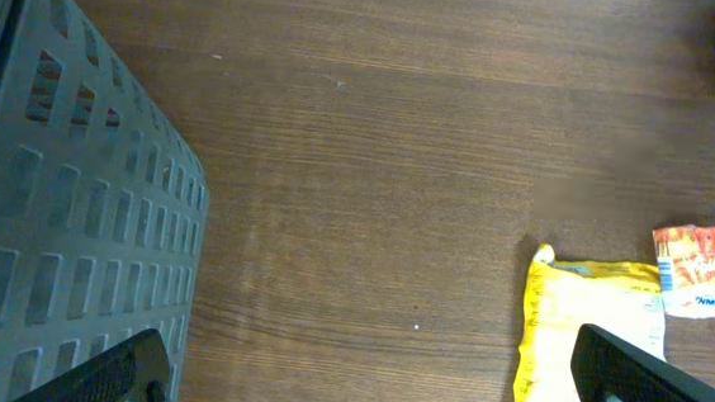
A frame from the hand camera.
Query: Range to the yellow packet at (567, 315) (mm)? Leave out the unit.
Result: 335
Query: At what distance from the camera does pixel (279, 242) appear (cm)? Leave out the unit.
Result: 37.9
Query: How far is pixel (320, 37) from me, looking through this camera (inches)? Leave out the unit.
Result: 16.7
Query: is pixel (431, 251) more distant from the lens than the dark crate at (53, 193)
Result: Yep.
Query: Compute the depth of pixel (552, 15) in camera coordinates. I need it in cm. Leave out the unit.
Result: 42.1
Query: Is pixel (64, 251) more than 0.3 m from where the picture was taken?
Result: Nope.
